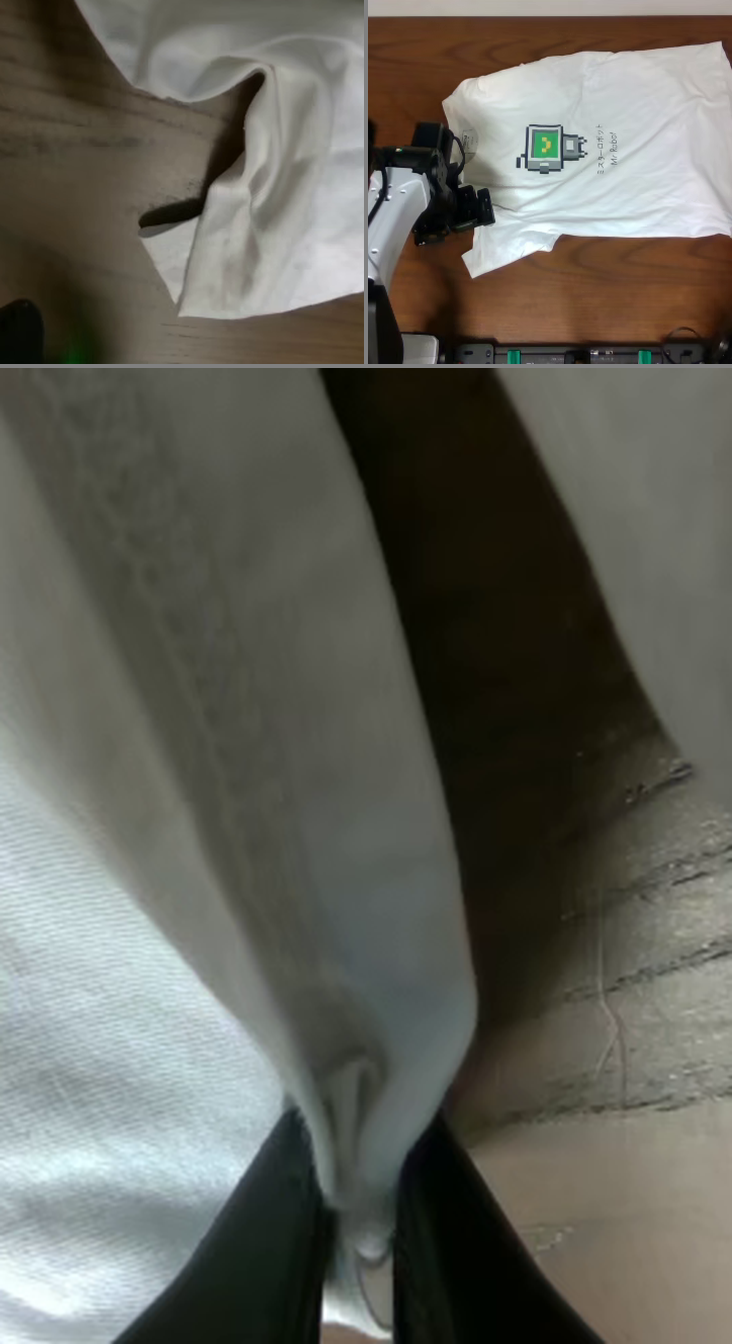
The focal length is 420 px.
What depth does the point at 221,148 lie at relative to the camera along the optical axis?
15.2 cm

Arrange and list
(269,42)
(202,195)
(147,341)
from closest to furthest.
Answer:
1. (269,42)
2. (202,195)
3. (147,341)

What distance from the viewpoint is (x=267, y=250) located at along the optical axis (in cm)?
15.9

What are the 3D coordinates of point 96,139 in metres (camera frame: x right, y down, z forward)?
(-0.029, -0.015, 0.148)

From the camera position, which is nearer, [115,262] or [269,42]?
[269,42]

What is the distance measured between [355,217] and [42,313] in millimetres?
145

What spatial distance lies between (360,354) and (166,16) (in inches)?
8.34

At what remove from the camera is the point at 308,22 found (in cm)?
12.6

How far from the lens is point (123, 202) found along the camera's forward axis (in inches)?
6.46

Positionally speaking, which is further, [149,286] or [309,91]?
[149,286]

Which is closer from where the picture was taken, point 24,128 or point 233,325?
point 24,128

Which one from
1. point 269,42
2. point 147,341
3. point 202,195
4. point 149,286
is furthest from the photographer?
point 147,341

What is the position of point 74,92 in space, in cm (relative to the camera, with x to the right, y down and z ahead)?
(-3.4, -2.9, 13.9)

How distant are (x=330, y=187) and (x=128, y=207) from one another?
8.0 cm

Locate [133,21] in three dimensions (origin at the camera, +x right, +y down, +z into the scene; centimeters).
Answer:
(-1.4, -4.8, 12.6)

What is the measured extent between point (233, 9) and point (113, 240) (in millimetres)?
101

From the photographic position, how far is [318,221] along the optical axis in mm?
166

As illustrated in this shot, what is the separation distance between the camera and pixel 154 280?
18.9 centimetres

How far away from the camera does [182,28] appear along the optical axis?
0.13 m

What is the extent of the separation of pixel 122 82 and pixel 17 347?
8.2 centimetres

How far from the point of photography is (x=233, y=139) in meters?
0.15

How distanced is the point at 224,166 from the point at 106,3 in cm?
6.8

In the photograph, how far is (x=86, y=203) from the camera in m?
0.16
